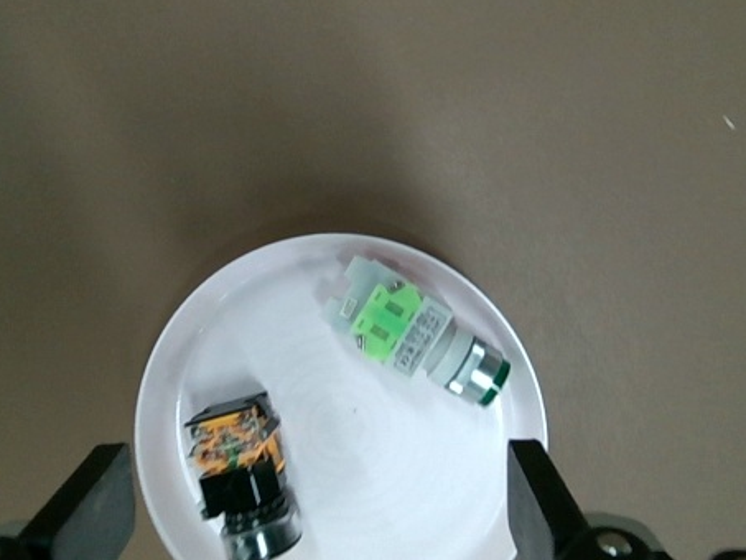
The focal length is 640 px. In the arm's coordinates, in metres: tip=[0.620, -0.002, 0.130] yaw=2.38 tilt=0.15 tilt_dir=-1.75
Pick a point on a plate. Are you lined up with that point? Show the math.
Plate: pixel (396, 463)
Where the gripper would land: (358, 352)
Gap right in the image ≈ 0.016 m
Gap up in the image ≈ -0.052 m
Image right, in the arm's axes = (cos(yaw), sin(yaw)) = (cos(2.38), sin(2.38)) = (-0.724, 0.690)
Image up, in the arm's axes = (-sin(yaw), cos(yaw)) = (-0.690, -0.724)
Move = gap right × image right + gap up × image up = 0.016 × (-0.724, 0.690) + (-0.052) × (-0.690, -0.724) = (0.024, 0.049) m
Goal = tip + move = (0.620, -0.002) + (0.024, 0.049) = (0.644, 0.047) m
Length of the move = √(0.024² + 0.049²) = 0.055 m
Lined up (within 0.02 m)? 0.055 ≥ 0.02, so no
